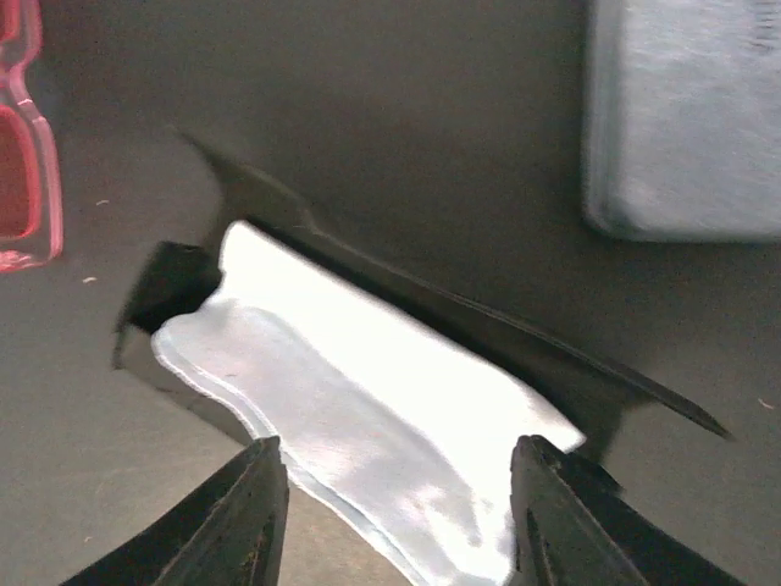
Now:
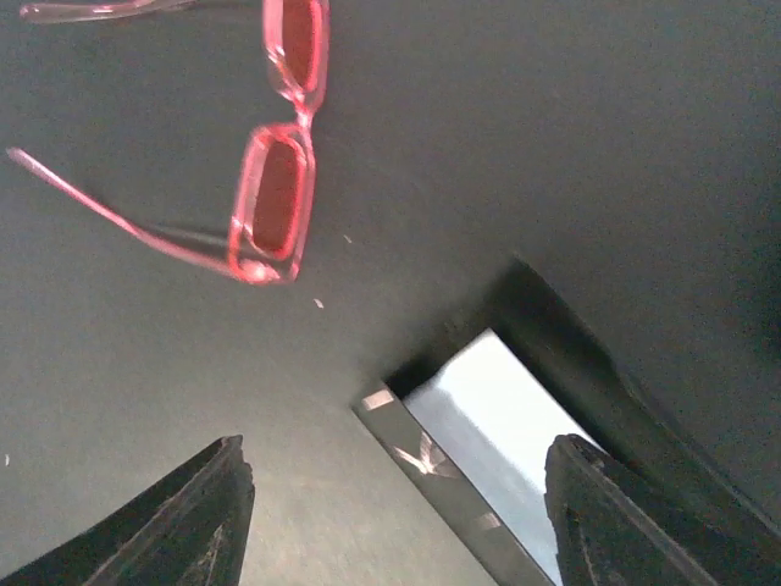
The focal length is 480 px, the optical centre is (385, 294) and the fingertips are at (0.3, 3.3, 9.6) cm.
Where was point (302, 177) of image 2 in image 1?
[30, 144]
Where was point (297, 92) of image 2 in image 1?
out of view
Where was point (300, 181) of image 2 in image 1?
[29, 148]
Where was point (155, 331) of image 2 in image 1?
out of view
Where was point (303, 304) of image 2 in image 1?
[71, 287]
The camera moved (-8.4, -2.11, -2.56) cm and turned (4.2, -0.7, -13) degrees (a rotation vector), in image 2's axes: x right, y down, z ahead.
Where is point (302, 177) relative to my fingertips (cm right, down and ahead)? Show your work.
Same point in image 1: (30, 144)
Lens distortion: small
Without the rotation = (30, 144) rotated by (-4.2, 0.7, 13) degrees = (85, 110)
Shift in x = 85 - 302 = -217 px
Pixels from centre = 85 - 385 = -300 px
Depth = (focal length · move right - pixels from centre · move ahead) / shift = (480 · (-8.4) - (-300) · (-2.56)) / (-217) = (-4032 - 768) / (-217) = -4800 / (-217) = 22.1 cm
Right of the camera = (x - centre x) · depth / focal length = (302 - 385) · 22.1 / 480 = -3.8 cm
Down from the camera = (y - centre y) · depth / focal length = (177 - 294) · 22.1 / 480 = -5.4 cm
From the fingertips = (right, down, depth) - fingertips = (-3.8, -5.4, 22.1) - (0.3, 3.3, 9.6) = (-4.1, -8.7, 12.5) cm
Is that point where the fingertips would close? no
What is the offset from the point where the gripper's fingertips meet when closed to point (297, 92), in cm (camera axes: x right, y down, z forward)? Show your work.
Same point in image 1: out of view, so can't triangulate
Estimated depth ≈ 20.8 cm
Right of the camera = (x - centre x) · depth / focal length = (297 - 385) · 20.8 / 480 = -3.8 cm
Down from the camera = (y - centre y) · depth / focal length = (92 - 294) · 20.8 / 480 = -8.8 cm
From the fingertips = (right, down, depth) - fingertips = (-3.8, -8.8, 20.8) - (0.3, 3.3, 9.6) = (-4.1, -12.1, 11.2) cm
Is that point where the fingertips would close? no
